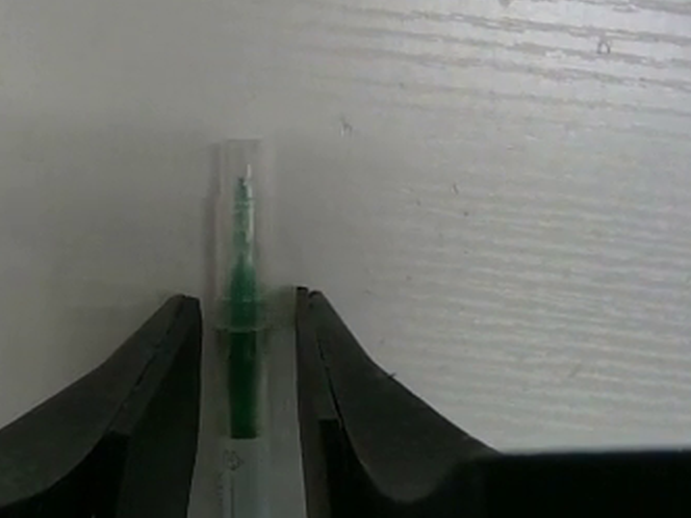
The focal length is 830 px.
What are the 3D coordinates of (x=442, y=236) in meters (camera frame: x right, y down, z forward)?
(0.017, -0.004, 0.153)

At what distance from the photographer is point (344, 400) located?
0.309ft

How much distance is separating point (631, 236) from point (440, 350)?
1.59 inches

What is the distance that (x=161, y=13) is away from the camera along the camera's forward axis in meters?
0.147

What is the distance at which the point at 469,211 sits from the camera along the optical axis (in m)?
0.153

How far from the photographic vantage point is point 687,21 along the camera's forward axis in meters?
0.148

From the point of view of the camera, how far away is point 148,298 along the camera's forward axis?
0.155 meters

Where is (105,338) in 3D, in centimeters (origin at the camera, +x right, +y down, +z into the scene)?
(-4.6, 1.5, 15.6)

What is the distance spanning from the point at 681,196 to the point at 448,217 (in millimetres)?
42

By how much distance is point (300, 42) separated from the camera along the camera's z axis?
0.148 meters

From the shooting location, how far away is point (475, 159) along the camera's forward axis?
151 millimetres

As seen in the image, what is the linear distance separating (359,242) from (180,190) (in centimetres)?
3.5

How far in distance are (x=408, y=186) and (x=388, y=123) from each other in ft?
0.039

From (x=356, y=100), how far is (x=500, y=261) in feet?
0.129

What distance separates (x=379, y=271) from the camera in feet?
0.506

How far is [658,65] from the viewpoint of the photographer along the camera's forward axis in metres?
0.149

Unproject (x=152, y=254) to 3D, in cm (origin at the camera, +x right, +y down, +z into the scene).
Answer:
(-3.6, -0.1, 15.4)
